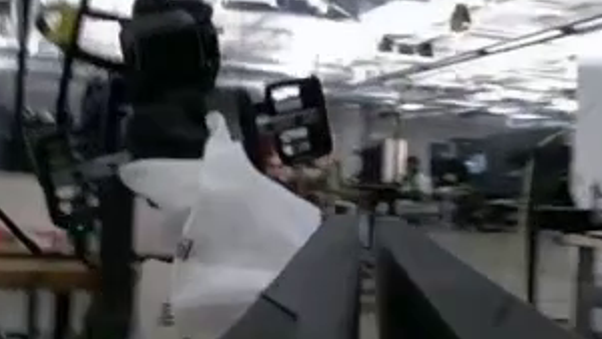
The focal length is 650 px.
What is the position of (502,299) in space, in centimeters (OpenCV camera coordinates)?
(2.3, 1.5, 7.5)

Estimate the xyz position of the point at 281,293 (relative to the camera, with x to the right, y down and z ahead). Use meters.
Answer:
(-0.002, 0.014, 0.076)

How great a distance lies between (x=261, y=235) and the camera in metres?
0.31

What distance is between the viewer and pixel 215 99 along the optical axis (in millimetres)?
401

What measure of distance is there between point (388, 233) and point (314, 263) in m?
0.02

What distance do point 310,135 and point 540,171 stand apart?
4.03 metres

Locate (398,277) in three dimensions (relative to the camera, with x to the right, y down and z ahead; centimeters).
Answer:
(1.3, 1.4, 8.7)

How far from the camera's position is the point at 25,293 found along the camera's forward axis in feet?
6.42

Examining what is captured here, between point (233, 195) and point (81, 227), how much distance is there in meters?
0.11

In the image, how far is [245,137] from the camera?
0.40 meters

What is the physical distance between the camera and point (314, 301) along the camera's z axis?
0.244ft

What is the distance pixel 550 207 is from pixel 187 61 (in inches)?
160.94

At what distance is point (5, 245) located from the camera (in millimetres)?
2298

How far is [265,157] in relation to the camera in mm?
410

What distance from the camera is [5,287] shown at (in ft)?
6.36

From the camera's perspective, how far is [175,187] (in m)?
0.34
